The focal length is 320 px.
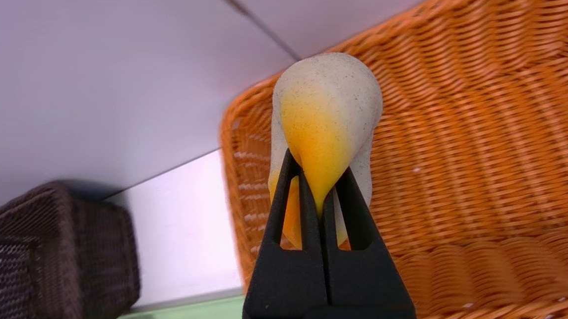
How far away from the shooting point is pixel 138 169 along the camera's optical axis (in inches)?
15.71

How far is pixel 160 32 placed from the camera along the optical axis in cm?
19.3

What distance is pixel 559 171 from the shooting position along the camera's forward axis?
8.61 inches

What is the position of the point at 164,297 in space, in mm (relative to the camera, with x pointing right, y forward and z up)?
(-147, 393, -172)

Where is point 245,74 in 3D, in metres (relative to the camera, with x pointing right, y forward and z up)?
(-0.030, 0.249, 0.066)

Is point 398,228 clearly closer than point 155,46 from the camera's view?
No

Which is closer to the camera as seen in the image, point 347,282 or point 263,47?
point 347,282

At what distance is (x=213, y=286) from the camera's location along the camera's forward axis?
1.187 feet

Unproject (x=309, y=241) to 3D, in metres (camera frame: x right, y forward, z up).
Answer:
(0.006, 0.079, -0.020)

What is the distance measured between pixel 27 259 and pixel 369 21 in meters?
0.622

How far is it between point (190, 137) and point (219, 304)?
7.40 inches

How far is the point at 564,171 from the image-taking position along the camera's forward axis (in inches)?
8.56

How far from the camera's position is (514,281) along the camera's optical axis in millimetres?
182

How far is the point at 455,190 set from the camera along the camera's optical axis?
24.7cm

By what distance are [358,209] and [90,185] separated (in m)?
0.427

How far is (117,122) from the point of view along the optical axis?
0.928ft

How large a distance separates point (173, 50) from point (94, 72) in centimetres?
5.7

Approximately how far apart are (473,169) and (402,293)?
21.5 centimetres

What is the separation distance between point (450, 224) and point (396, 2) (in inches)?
6.49

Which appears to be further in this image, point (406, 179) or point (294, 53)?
point (406, 179)

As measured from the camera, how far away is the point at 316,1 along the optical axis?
19.4 cm

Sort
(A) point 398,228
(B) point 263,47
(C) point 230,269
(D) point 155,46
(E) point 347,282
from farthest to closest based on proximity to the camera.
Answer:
(C) point 230,269 > (A) point 398,228 > (B) point 263,47 > (D) point 155,46 > (E) point 347,282

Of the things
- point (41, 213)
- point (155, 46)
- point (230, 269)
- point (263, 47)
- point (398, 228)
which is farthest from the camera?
point (41, 213)
